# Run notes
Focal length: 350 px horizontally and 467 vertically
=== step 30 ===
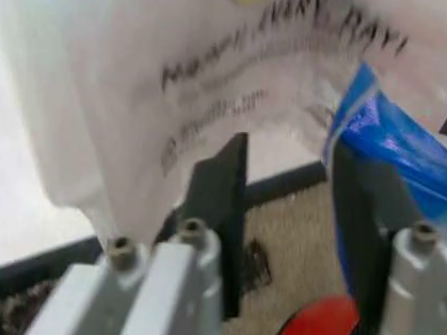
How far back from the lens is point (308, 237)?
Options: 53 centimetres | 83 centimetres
53 centimetres

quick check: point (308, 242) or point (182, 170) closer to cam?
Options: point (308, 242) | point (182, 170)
point (182, 170)

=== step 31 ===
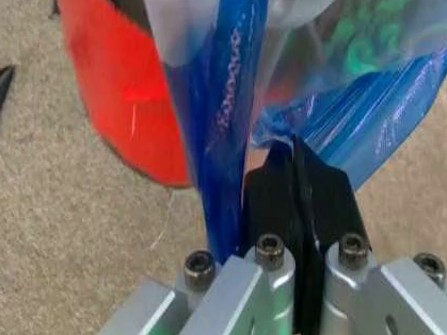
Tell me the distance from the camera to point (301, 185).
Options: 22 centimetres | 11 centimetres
11 centimetres

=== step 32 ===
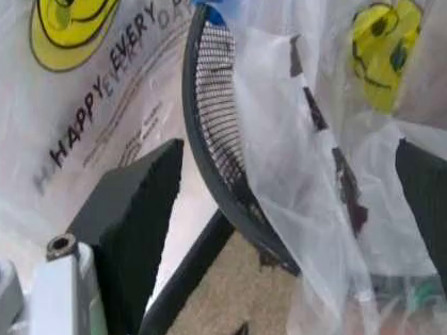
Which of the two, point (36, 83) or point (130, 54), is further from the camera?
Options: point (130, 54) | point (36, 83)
point (130, 54)

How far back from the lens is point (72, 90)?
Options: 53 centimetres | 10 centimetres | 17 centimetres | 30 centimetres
30 centimetres

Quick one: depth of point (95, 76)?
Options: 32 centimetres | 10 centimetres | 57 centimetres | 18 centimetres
32 centimetres

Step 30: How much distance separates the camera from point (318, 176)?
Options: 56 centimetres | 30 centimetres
56 centimetres

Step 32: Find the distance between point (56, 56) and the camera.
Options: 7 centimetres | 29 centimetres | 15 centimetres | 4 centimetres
29 centimetres

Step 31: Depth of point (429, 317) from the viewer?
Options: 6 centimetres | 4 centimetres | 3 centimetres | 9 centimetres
6 centimetres

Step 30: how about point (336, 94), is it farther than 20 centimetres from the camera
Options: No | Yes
Yes

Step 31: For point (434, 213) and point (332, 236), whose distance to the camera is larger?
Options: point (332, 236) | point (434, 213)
point (434, 213)

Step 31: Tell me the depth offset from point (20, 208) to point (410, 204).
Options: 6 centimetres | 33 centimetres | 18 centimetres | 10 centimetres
6 centimetres

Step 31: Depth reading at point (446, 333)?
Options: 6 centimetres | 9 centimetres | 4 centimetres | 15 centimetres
6 centimetres

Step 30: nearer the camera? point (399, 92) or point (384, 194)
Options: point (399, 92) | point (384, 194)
point (384, 194)

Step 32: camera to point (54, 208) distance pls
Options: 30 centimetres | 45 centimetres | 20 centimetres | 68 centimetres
30 centimetres

